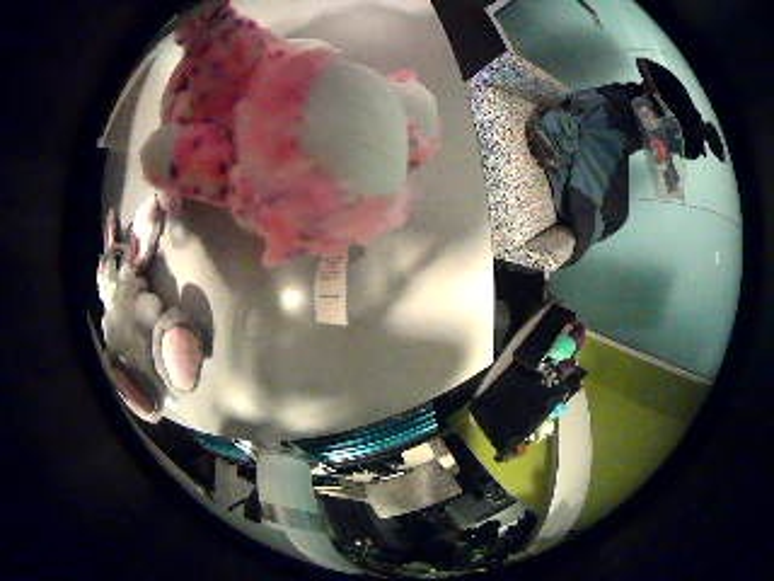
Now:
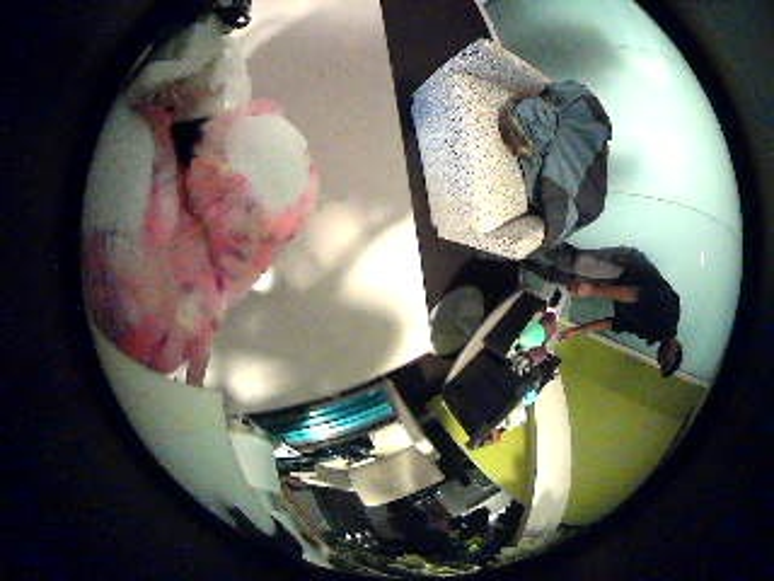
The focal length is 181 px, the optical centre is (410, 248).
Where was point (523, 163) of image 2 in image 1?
[550, 175]
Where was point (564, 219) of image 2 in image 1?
[592, 228]
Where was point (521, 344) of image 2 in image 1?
[551, 357]
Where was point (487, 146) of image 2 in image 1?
[516, 160]
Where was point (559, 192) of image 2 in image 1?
[587, 202]
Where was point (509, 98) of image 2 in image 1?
[534, 110]
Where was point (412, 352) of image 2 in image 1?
[474, 369]
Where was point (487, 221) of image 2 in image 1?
[518, 234]
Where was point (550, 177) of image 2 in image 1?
[577, 188]
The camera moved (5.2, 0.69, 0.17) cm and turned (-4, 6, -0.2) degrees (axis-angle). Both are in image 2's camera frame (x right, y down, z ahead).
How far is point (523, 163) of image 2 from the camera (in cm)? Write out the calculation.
In image 1: (550, 175)
Lens distortion: too large to triangulate
Depth by eye ≈ 70.0 cm
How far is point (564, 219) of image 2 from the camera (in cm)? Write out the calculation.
In image 1: (592, 228)
Lens distortion: too large to triangulate
Depth by eye ≈ 62.3 cm
